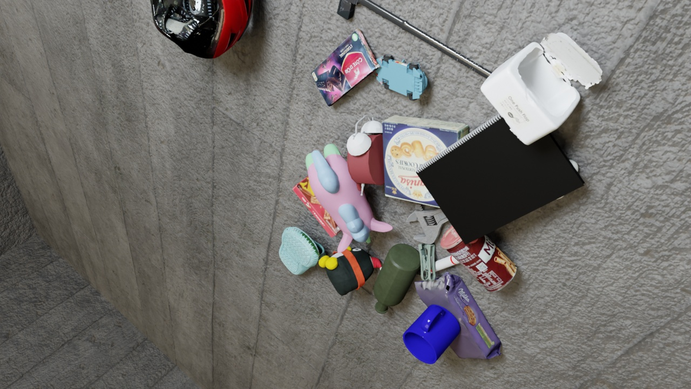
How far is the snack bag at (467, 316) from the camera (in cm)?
101.6
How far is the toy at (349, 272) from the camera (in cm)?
111.5
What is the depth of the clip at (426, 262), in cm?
98.9
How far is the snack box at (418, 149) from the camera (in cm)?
85.4
